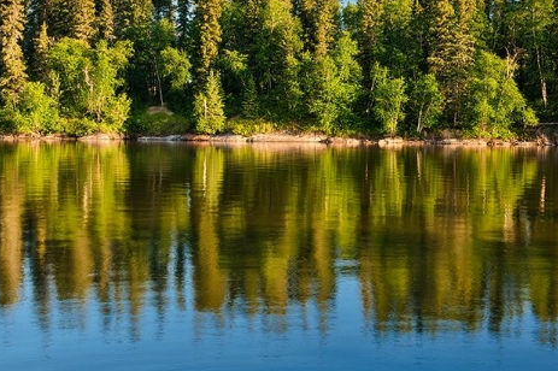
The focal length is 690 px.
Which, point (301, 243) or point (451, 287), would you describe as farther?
point (301, 243)

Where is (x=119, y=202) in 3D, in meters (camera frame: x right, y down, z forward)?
(-6.27, 0.68, 27.49)

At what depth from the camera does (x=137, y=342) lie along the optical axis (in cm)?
1126

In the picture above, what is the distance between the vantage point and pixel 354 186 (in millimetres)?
34914

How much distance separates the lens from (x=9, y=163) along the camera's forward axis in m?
48.6

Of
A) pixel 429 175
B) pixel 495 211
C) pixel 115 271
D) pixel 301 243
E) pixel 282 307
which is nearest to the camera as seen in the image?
pixel 282 307

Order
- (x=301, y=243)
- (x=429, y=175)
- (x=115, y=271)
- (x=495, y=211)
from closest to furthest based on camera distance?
(x=115, y=271), (x=301, y=243), (x=495, y=211), (x=429, y=175)

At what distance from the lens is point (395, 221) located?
925 inches

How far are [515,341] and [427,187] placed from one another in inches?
933

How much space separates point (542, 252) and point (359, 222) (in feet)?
21.7

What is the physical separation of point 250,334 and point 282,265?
4.94m

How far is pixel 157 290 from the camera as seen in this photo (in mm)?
14257

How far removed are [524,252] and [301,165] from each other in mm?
31151

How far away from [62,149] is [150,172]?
31215mm

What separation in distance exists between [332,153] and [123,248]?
1946 inches

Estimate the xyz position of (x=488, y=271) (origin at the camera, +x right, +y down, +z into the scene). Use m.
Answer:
(4.89, 2.00, 15.96)

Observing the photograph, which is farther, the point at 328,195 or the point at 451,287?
the point at 328,195

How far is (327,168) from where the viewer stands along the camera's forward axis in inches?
1844

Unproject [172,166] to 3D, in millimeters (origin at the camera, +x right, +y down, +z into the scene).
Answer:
(-7169, -1283, 46866)

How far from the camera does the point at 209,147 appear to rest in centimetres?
7870

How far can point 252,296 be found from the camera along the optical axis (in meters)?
13.8

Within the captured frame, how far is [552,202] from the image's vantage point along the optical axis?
28.7 m

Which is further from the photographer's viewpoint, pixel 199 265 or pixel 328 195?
pixel 328 195
